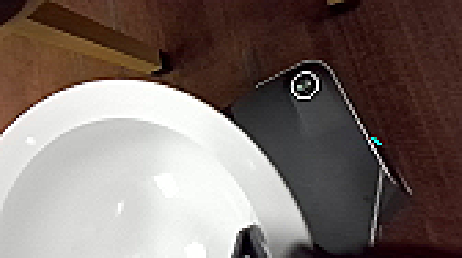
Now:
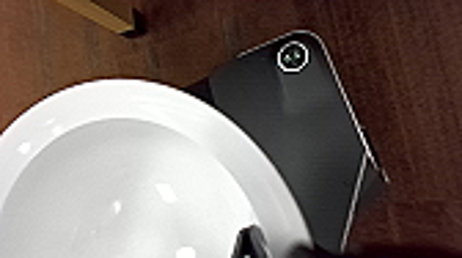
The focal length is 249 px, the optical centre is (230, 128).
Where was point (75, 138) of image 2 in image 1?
moved
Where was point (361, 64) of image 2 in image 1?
[380, 83]
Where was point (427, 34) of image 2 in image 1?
[445, 48]
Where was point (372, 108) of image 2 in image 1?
[397, 125]
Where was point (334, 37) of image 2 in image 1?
[350, 59]
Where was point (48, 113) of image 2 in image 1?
moved
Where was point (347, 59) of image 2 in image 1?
[366, 79]
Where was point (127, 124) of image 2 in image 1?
moved
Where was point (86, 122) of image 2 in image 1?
moved
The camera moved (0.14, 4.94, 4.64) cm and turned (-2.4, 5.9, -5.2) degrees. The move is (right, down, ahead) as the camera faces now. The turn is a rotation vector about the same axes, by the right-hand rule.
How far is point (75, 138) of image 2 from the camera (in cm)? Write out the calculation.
Match in image 1: it moved, so can't triangulate
Depth ~ 16.9 cm
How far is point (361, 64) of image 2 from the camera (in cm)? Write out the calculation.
Match in image 1: (380, 83)
Lens distortion: small
With the camera's turn undone = (380, 83) rotated by (2.4, -5.9, 5.2) degrees = (352, 87)
Parallax in y = 87 - 64 = 23 px
Pixels from centre = 87 - 128 = -41 px
Depth = (focal length * move down - pixels from centre * move ahead) / parallax = (249 * 4.94 - (-41) * 4.64) / 23 = (1230.06 - (-190.24)) / 23 = 1420.3 / 23 = 61.8 cm
